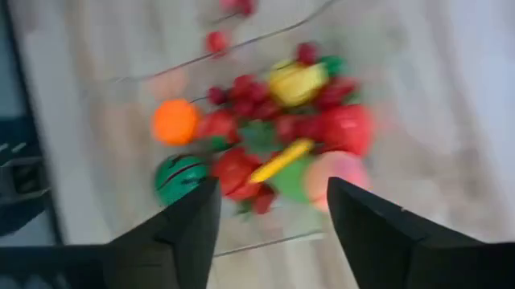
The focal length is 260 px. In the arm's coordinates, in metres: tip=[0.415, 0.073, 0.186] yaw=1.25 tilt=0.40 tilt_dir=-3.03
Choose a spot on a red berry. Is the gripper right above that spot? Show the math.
Red berry: at (306, 49)
Going straight down, the gripper lands at: (293, 164)
Error right in the image ≈ 0.011 m
Error up in the image ≈ 0.105 m
Image right, in the arm's axes = (cos(yaw), sin(yaw)) = (cos(1.25), sin(1.25)) = (0.315, 0.949)
Image up, in the arm's axes = (-sin(yaw), cos(yaw)) = (-0.949, 0.315)
Move = error right × image right + error up × image up = 0.011 × (0.315, 0.949) + 0.105 × (-0.949, 0.315) = (-0.096, 0.044) m
New position = tip + move = (0.415, 0.073) + (-0.096, 0.044) = (0.319, 0.117) m
Distance to move = √((-0.096)² + 0.044²) = 0.106 m
Lined up (within 0.02 m)? 0.106 ≥ 0.02, so no
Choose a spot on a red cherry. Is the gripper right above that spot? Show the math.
Red cherry: at (217, 39)
Going straight down, the gripper lands at: (293, 164)
Error right in the image ≈ -0.084 m
Error up in the image ≈ 0.133 m
Image right, in the arm's axes = (cos(yaw), sin(yaw)) = (cos(1.25), sin(1.25)) = (0.315, 0.949)
Image up, in the arm's axes = (-sin(yaw), cos(yaw)) = (-0.949, 0.315)
Move = error right × image right + error up × image up = -0.084 × (0.315, 0.949) + 0.133 × (-0.949, 0.315) = (-0.153, -0.038) m
New position = tip + move = (0.415, 0.073) + (-0.153, -0.038) = (0.262, 0.035) m
Distance to move = √((-0.153)² + (-0.038)²) = 0.158 m
Lined up (within 0.02 m)? 0.158 ≥ 0.02, so no
